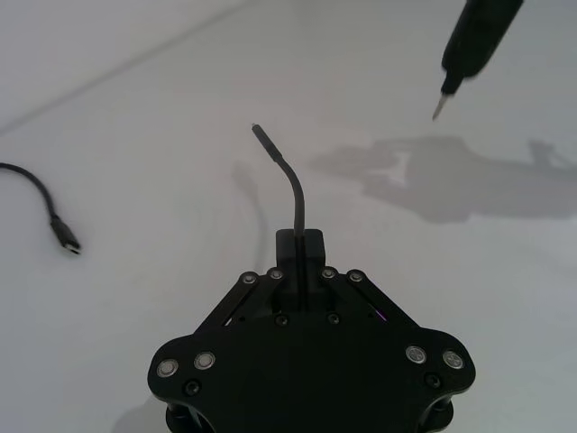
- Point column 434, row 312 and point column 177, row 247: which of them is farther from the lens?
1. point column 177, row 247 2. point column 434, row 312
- 1. point column 177, row 247
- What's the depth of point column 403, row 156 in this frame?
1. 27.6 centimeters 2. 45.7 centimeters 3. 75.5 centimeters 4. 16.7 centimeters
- 1. 27.6 centimeters
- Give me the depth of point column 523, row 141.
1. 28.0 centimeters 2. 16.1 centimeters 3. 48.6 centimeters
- 1. 28.0 centimeters
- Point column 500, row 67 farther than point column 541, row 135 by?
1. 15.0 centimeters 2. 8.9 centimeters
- 2. 8.9 centimeters
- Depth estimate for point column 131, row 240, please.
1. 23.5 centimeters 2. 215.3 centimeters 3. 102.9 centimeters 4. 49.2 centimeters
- 1. 23.5 centimeters
